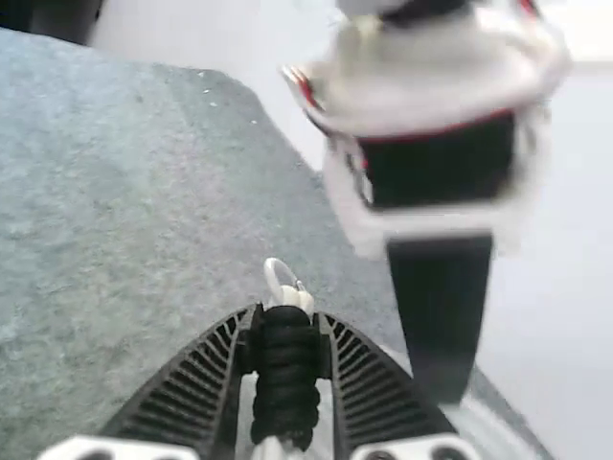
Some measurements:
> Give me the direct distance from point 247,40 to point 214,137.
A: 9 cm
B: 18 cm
B
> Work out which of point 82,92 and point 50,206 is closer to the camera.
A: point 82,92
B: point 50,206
B
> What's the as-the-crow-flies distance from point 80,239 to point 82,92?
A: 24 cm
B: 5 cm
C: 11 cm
A
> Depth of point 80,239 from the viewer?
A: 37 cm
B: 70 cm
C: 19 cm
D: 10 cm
A
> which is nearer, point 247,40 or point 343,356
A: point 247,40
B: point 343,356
B
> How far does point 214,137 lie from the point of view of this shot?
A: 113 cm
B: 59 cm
B
